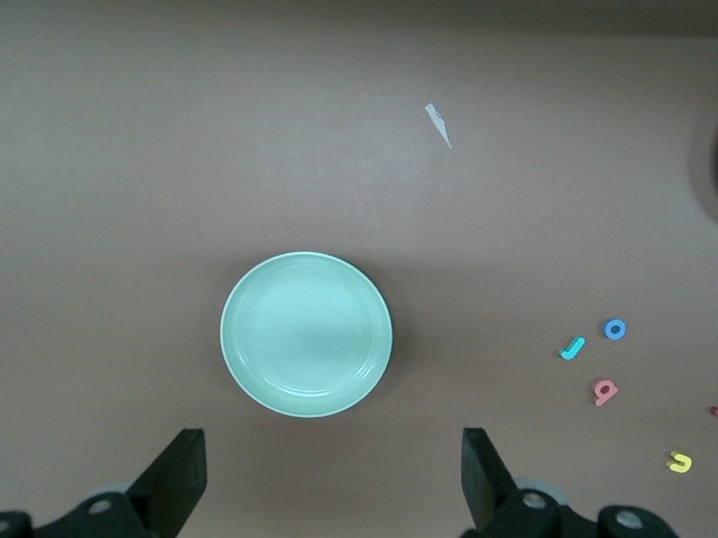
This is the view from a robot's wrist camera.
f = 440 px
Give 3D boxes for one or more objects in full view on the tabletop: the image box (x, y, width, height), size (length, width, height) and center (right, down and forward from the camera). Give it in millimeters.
- mint green plate: [220, 252, 173, 166]; [193, 192, 22]; [-62, 78, 514] mm

